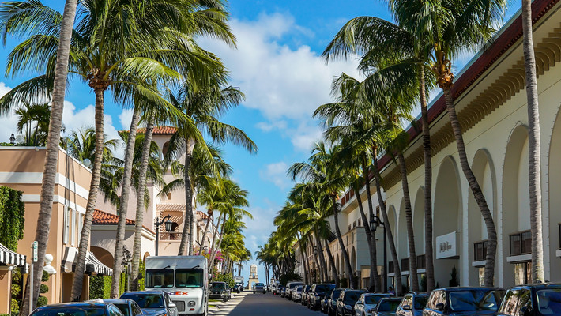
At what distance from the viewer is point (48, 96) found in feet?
84.1

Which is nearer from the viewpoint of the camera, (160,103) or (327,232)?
(160,103)

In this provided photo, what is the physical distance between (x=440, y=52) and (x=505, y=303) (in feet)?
43.0

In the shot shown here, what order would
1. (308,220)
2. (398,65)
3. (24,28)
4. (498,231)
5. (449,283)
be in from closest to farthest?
(24,28) < (398,65) < (498,231) < (449,283) < (308,220)

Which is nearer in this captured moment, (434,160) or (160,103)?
(160,103)

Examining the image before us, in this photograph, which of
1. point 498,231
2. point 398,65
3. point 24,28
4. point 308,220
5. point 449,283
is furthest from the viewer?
point 308,220

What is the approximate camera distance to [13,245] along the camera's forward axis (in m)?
26.9

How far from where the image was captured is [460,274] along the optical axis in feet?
131

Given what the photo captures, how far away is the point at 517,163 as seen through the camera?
33.1 m

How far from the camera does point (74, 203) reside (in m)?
35.5

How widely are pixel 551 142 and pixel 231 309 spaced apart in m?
33.7

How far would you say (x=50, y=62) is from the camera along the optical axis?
2438cm

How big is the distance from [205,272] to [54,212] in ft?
22.0

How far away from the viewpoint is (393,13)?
2692 cm

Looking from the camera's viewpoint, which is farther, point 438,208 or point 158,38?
point 438,208

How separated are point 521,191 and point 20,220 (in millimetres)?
19785

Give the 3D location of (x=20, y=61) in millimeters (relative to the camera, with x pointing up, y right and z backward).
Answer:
(2964, -7966, -24119)

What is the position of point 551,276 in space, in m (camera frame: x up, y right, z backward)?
(-4.18, 9.47, -28.24)

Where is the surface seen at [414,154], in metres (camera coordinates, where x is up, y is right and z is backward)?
(0.20, 8.11, -48.84)

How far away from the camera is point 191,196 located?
159 ft

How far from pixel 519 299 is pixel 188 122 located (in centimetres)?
1467

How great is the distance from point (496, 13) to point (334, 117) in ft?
59.4

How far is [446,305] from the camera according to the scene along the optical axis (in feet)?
64.3
